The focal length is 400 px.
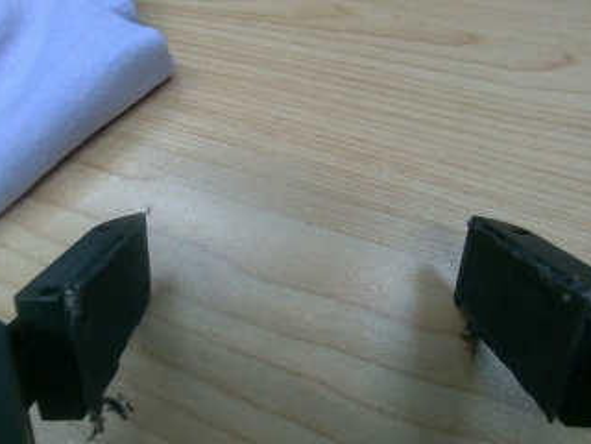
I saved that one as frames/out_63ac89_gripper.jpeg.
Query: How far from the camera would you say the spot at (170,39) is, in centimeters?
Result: 14.4 centimeters
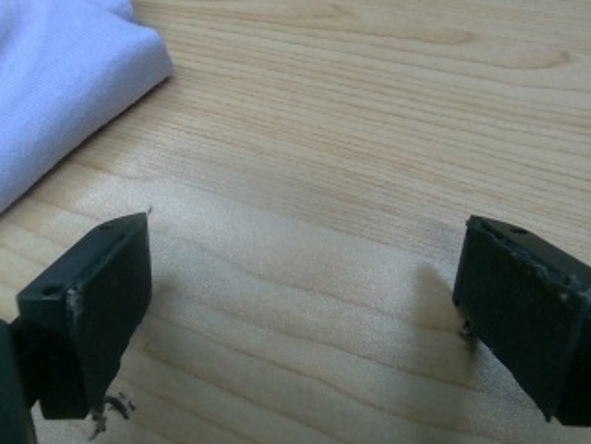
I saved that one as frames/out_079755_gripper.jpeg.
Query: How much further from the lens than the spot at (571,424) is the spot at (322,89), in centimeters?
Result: 7.0 centimeters
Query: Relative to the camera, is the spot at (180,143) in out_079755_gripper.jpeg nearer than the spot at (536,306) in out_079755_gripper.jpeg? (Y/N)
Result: N
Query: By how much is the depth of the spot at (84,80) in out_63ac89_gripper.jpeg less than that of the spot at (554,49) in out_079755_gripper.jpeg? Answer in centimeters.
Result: 4.5 centimeters
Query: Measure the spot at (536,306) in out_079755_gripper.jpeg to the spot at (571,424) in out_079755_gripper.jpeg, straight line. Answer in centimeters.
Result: 1.9 centimeters
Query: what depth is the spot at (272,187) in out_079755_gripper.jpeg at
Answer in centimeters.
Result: 11.7 centimeters
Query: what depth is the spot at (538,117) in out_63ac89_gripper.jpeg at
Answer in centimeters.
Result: 13.6 centimeters
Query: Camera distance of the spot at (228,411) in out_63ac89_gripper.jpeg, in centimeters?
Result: 8.8 centimeters
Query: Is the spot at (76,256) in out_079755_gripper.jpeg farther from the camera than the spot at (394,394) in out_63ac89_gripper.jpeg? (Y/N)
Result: N
